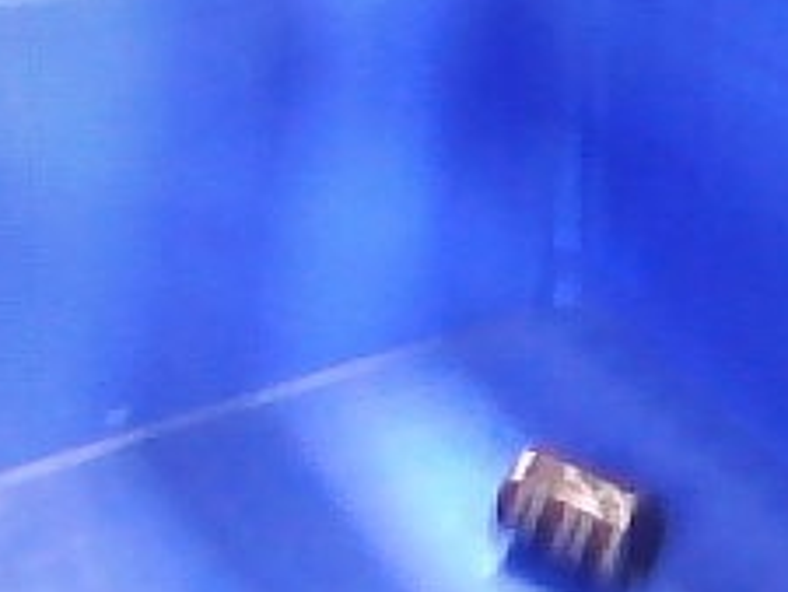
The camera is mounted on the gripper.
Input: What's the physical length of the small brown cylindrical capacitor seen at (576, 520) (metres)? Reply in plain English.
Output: The overall length of the small brown cylindrical capacitor seen at (576, 520) works out to 0.05 m.
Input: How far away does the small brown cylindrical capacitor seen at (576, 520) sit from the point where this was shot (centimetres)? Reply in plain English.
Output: The estimated depth of the small brown cylindrical capacitor seen at (576, 520) from the camera is 50 cm.
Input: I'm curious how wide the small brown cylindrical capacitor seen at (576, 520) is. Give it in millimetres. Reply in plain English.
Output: The span of the small brown cylindrical capacitor seen at (576, 520) from edge to edge is 31 mm.
